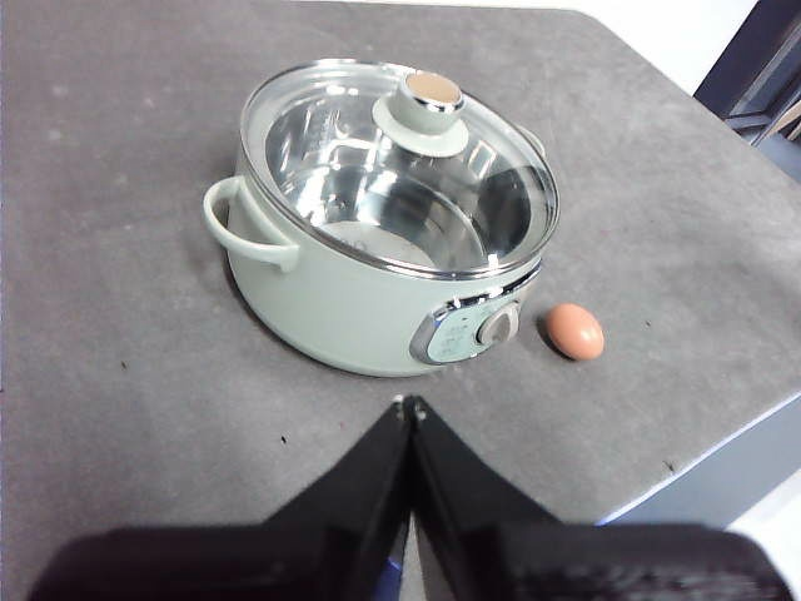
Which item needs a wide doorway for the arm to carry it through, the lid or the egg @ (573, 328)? the lid
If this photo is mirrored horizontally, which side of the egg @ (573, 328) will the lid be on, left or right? right
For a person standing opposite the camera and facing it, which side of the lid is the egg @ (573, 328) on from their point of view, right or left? left
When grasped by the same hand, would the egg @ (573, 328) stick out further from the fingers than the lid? no
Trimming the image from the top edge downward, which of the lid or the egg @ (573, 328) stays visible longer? the egg
